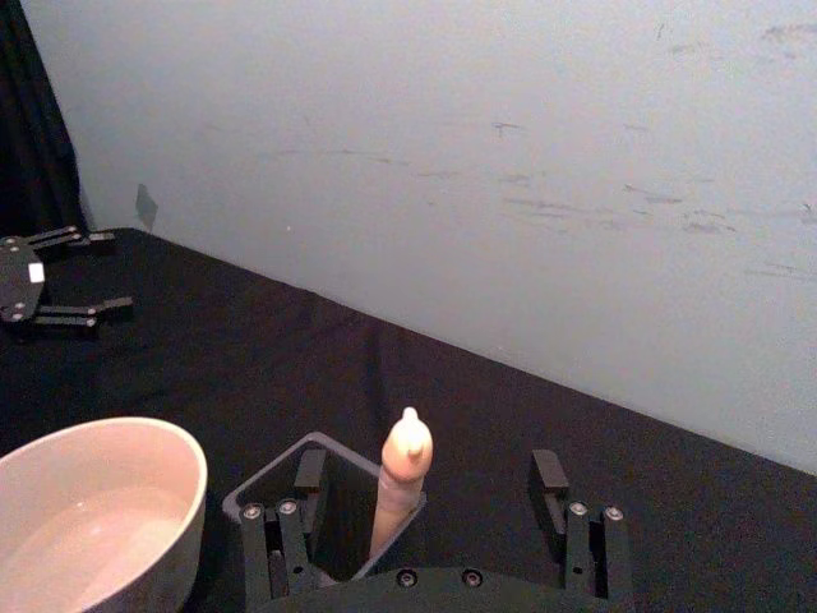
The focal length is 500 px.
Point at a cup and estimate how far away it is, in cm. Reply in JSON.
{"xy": [95, 512], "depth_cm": 31.1}
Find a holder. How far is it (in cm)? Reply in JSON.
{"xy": [275, 483], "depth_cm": 21.1}
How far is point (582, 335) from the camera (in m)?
0.435
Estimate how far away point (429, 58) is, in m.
0.419
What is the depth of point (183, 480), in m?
0.301
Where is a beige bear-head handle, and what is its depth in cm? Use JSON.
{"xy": [405, 462], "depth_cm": 16.7}
